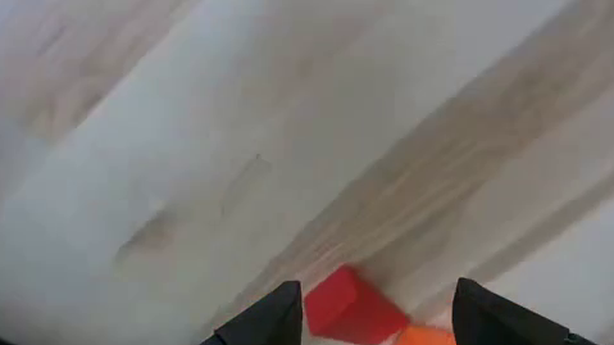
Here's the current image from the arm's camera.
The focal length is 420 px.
depth of the red block at (351, 316) (mm): 218
width across the red block at (351, 316) (mm): 35
